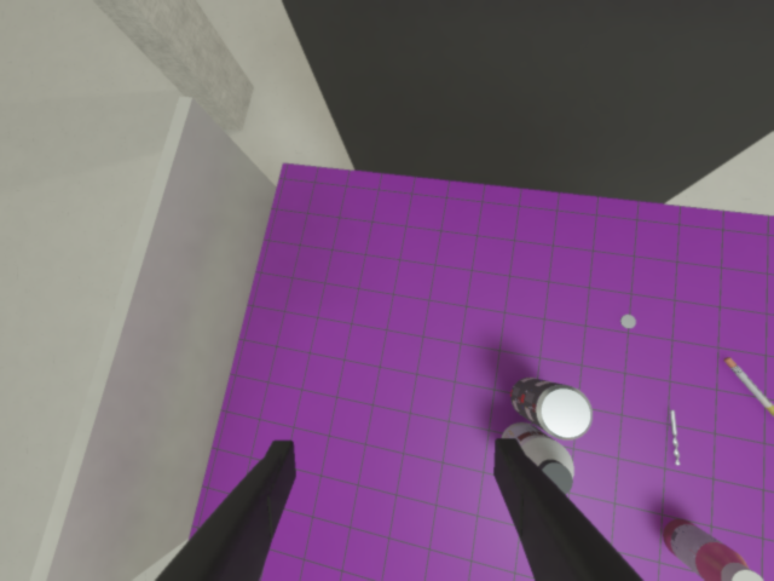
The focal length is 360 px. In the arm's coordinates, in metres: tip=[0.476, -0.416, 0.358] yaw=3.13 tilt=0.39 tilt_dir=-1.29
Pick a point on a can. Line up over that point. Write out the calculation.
Can: pixel (553, 407)
Where the gripper would land: (424, 383)
Error right in the image ~ 0.131 m
Error up in the image ~ -0.012 m
Image right, in the arm's axes = (cos(yaw), sin(yaw)) = (cos(3.13), sin(3.13)) = (-1.000, 0.012)
Image up, in the arm's axes = (-sin(yaw), cos(yaw)) = (-0.012, -1.000)
Move = error right * image right + error up * image up = 0.131 * (-1.000, 0.012) + (-0.012) * (-0.012, -1.000) = (-0.131, 0.014) m
Target = tip + move = (0.476, -0.416) + (-0.131, 0.014) = (0.345, -0.402) m
Distance to move = sqrt((-0.131)**2 + 0.014**2) = 0.132 m
Lined up to begin with (within 0.02 m)? 0.132 >= 0.02, so no
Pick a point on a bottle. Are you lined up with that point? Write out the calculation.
Bottle: pixel (544, 453)
Where the gripper would land: (424, 383)
Error right in the image ~ 0.127 m
Error up in the image ~ -0.062 m
Image right, in the arm's axes = (cos(yaw), sin(yaw)) = (cos(3.13), sin(3.13)) = (-1.000, 0.012)
Image up, in the arm's axes = (-sin(yaw), cos(yaw)) = (-0.012, -1.000)
Move = error right * image right + error up * image up = 0.127 * (-1.000, 0.012) + (-0.062) * (-0.012, -1.000) = (-0.126, 0.064) m
Target = tip + move = (0.476, -0.416) + (-0.126, 0.064) = (0.350, -0.352) m
Distance to move = sqrt((-0.126)**2 + 0.064**2) = 0.141 m
Lined up (within 0.02 m)? 0.141 >= 0.02, so no
